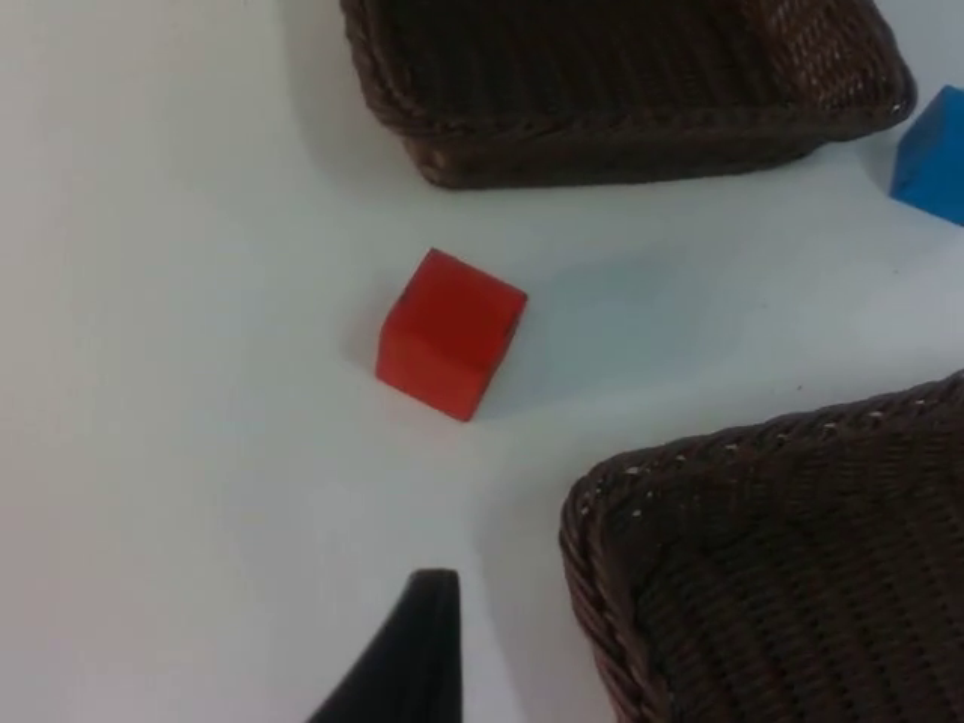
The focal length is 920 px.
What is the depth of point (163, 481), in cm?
39.3
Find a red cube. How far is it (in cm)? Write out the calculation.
Location: (448, 335)
Edges: (414, 398), (478, 270)
Size in the image = √((478 - 414)² + (398 - 270)²) = 143 px
True size ≈ 6.6 cm
Distance from the camera = focal length × true size / size in the image = 920 × 6.6 / 143 = 42.5 cm
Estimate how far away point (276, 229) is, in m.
0.463
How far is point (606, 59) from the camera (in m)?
0.539
